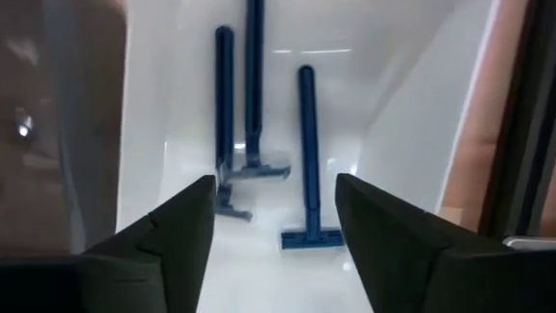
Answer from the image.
### Is the gripper currently to the right of the white bin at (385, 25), so that it must move left?
nope

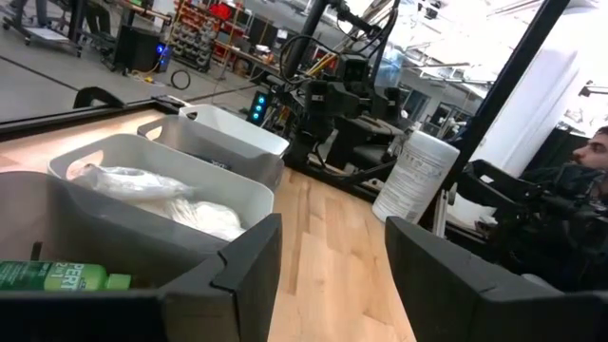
### Is the gripper currently to the right of the green bottle, so that it must move left?
yep

